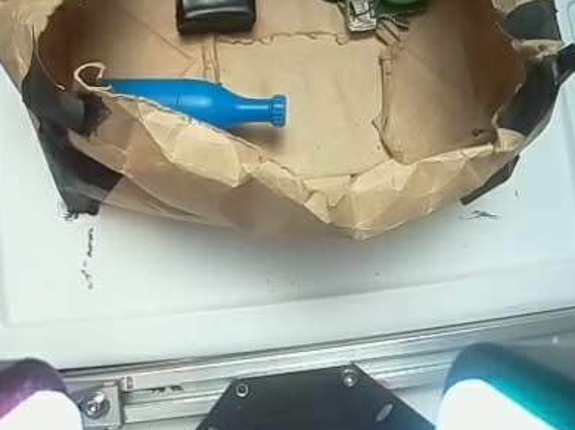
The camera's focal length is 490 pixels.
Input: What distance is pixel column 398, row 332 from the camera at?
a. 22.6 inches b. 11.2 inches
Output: b
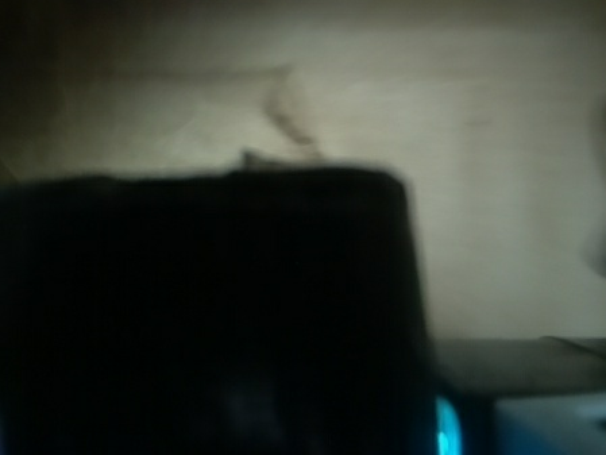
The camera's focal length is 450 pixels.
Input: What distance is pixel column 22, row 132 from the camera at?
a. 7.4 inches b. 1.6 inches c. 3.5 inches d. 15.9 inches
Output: c
